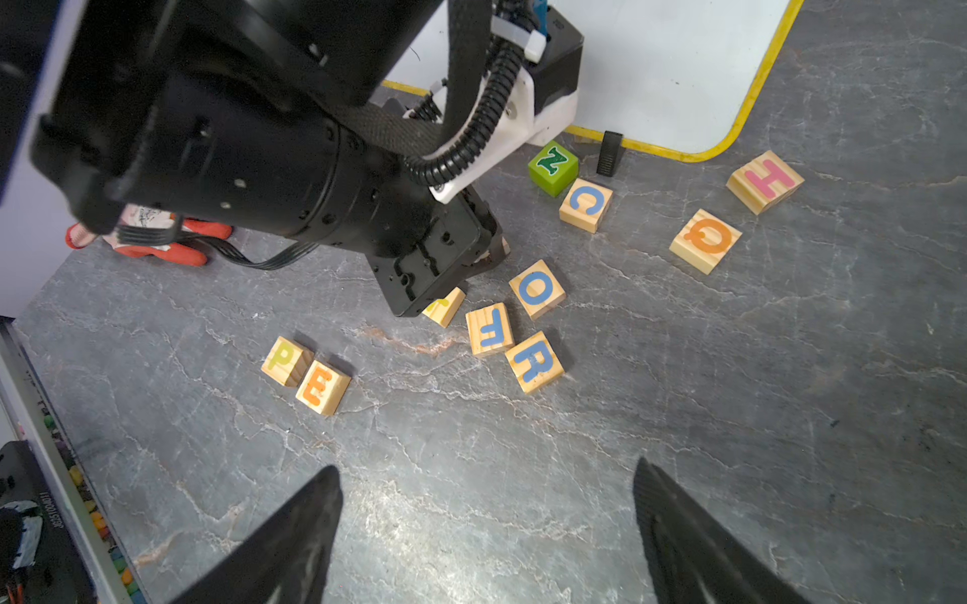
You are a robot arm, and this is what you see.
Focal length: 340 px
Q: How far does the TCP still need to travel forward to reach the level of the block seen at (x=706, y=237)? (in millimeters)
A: Approximately 155 millimeters.
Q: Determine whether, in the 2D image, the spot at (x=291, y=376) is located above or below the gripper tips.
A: Above.
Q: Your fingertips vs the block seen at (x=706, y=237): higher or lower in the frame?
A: Lower.
